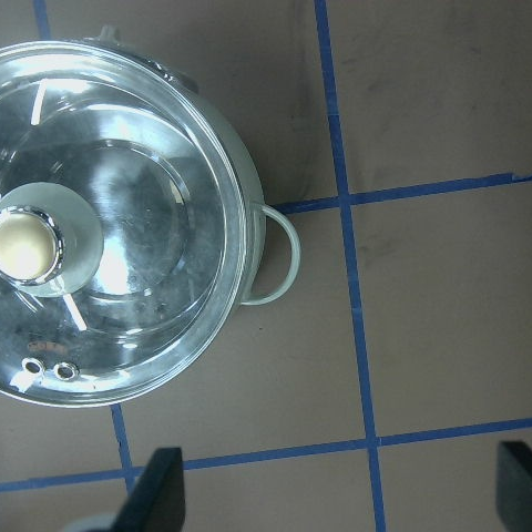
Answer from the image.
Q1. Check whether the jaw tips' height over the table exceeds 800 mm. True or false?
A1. false

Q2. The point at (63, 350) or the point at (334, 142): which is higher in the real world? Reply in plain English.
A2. It's the point at (63, 350).

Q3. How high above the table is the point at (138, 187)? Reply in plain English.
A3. Its height is 108 mm.

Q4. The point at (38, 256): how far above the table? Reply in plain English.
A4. Its height is 195 mm.

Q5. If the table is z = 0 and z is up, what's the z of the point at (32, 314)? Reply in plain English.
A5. It's 116 mm up.

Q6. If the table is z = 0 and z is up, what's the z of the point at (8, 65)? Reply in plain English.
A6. It's 131 mm up.

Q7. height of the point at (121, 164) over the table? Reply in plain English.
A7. Its height is 108 mm.

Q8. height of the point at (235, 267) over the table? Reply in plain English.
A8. Its height is 130 mm.

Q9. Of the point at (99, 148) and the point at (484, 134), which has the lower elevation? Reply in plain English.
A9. The point at (484, 134) is lower.

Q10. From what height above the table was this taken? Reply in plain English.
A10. The camera is at 469 mm.

